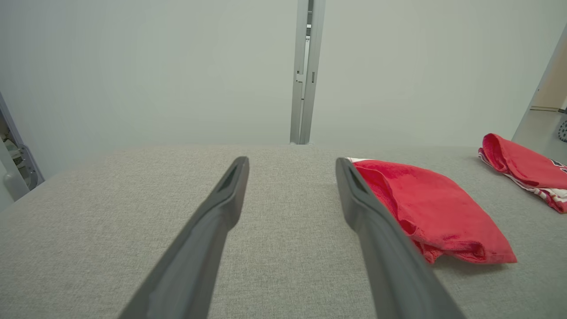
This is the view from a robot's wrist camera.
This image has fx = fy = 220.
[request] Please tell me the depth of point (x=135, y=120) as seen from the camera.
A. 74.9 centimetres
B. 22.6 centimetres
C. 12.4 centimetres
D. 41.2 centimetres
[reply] A
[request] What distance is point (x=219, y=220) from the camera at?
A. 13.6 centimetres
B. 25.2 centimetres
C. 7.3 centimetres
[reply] C
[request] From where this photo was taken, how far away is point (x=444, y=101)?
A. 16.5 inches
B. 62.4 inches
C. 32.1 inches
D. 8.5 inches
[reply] C
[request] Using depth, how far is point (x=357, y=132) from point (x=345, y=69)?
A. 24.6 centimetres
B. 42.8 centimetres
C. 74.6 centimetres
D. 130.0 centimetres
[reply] A
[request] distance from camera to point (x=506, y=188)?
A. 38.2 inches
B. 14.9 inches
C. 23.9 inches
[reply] B
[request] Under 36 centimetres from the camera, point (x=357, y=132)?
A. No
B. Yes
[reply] A
